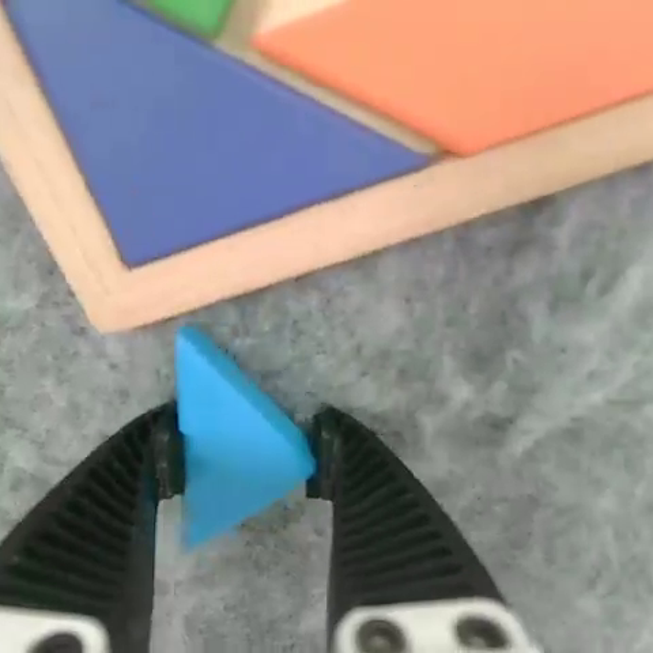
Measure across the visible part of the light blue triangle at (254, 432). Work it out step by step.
True size ~ 2.2 cm
Opposite edges: (183, 437), (301, 430)
Apparent size = sqrt((301 - 183)**2 + (437 - 430)**2) = 118 px
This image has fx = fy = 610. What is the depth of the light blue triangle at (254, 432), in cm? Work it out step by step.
Depth = focal length * true size / apparent size = 610 * 2.2 / 118 = 11.4 cm
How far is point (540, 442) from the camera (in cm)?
12.6
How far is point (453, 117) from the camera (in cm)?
9.1
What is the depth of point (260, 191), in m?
0.09
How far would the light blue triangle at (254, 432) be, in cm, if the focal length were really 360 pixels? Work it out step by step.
Depth = focal length * true size / apparent size = 360 * 2.2 / 118 = 6.7 cm
